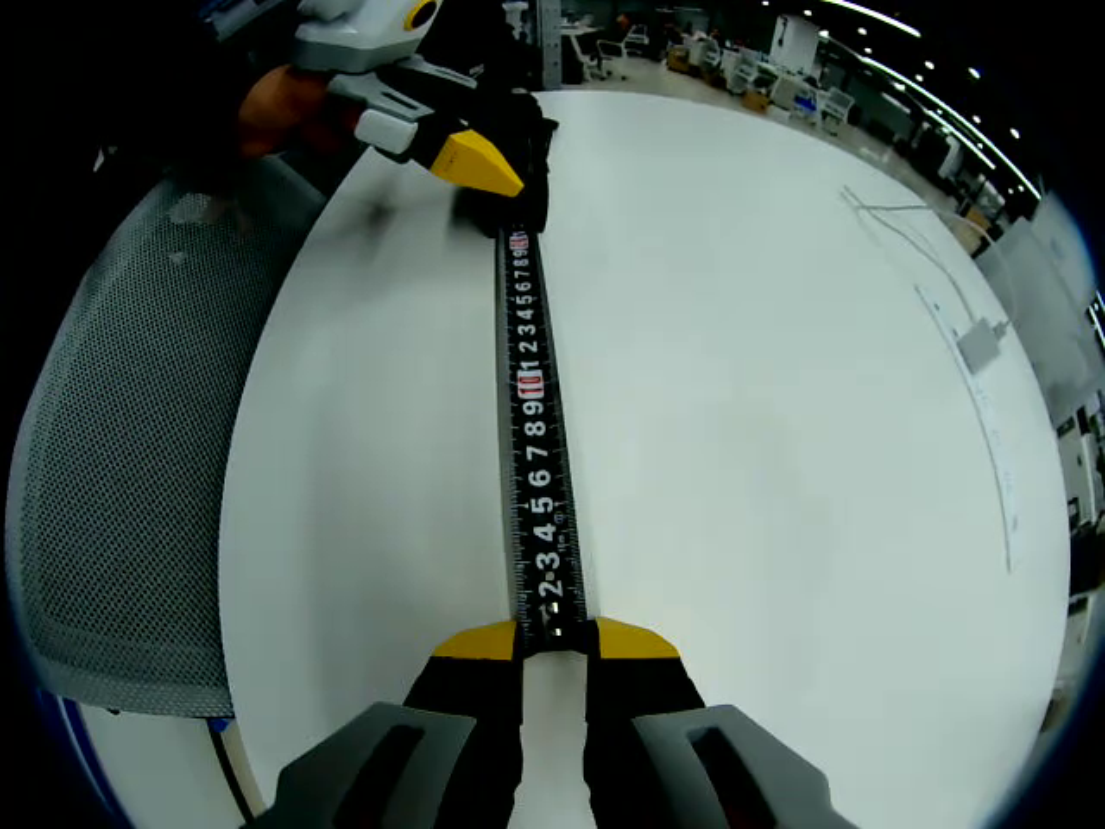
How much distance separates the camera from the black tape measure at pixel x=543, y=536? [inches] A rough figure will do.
It's about 5 inches away.
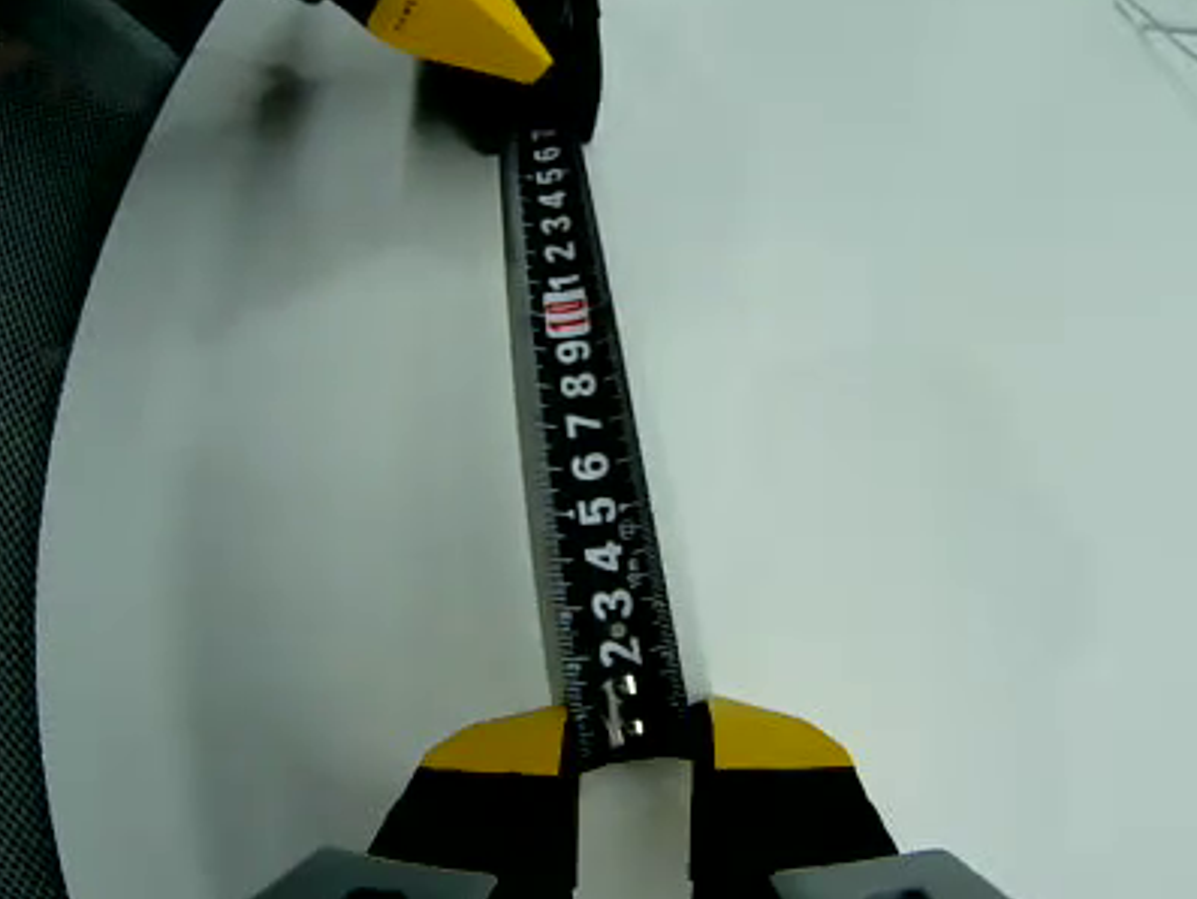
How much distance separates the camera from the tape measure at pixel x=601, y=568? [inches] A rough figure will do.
It's about 5 inches away.
